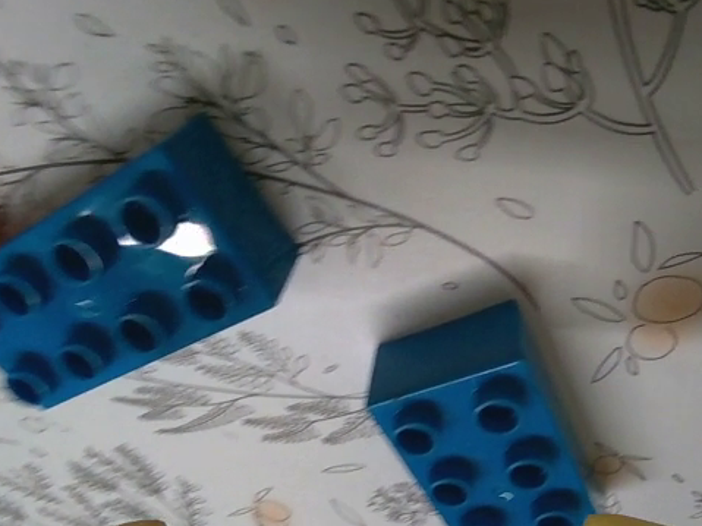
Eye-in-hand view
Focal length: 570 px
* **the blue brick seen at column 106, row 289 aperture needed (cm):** 2.9
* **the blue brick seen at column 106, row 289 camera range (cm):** 10.0
